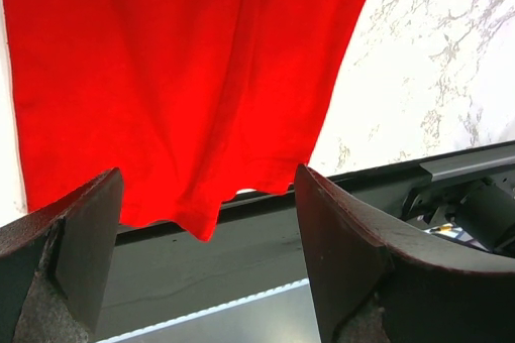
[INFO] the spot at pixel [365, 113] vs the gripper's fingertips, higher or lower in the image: higher
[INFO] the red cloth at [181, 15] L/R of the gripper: left
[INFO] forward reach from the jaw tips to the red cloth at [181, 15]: 0.104 meters
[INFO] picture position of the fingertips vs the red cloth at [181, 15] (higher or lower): lower
